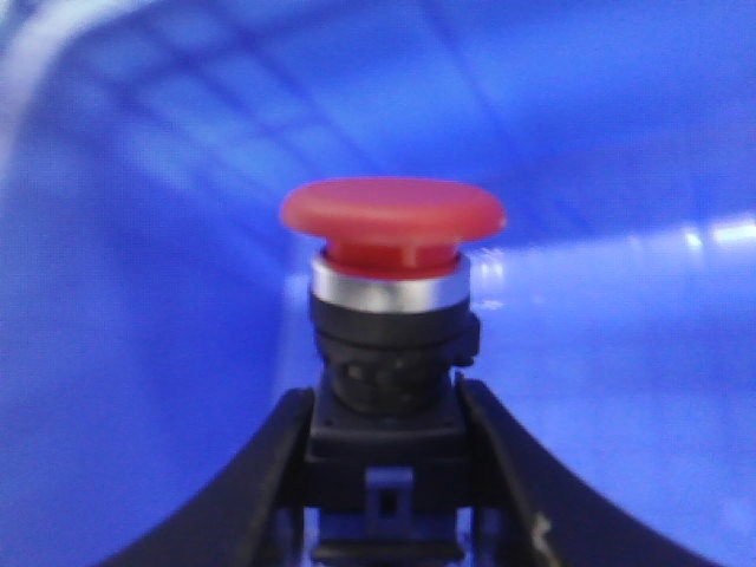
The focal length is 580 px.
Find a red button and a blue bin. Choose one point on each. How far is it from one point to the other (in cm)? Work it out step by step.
Red button: pixel (386, 227), depth: about 8.4 cm
Blue bin: pixel (161, 126), depth: about 24.7 cm
Offset in the image plane: about 10.7 cm
Depth offset = 24.7 - 8.4 = 16.3 cm
Distance = sqrt(offset in the image plane^2 + depth offset^2) = sqrt(10.7^2 + 16.3^2) = 19.5 cm
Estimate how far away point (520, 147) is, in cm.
26.0
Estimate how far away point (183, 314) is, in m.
0.254
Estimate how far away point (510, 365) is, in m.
0.254
